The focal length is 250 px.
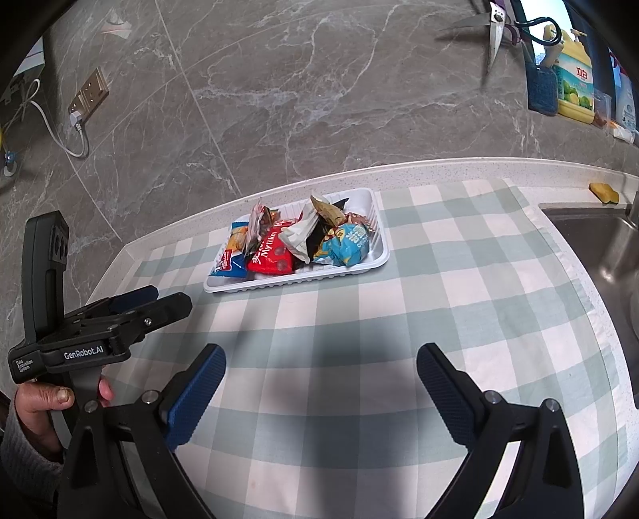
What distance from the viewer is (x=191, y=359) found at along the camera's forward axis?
292 mm

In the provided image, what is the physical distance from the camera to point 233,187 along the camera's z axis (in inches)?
17.49

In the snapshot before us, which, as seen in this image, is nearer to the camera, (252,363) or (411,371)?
(411,371)

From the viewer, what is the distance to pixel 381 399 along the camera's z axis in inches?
7.95

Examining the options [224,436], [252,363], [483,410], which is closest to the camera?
[483,410]

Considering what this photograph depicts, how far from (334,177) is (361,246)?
7.49 inches

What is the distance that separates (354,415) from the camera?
198 millimetres

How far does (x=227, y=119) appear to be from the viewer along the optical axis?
0.341 m

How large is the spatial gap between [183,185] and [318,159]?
293 mm

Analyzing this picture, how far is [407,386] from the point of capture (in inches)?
7.96

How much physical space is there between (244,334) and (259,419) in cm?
11.6

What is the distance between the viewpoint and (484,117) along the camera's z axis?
28.7 cm

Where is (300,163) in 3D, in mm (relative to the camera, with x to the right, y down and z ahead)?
(-36, -201, 405)

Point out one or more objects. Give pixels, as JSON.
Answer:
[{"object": "wall socket", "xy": [88, 95]}, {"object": "yellow sponge", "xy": [604, 193]}]

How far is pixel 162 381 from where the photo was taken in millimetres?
277

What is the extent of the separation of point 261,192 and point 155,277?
0.311 meters

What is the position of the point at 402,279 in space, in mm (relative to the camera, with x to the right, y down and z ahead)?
(100, 4, 288)

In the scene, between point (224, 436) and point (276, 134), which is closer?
point (224, 436)
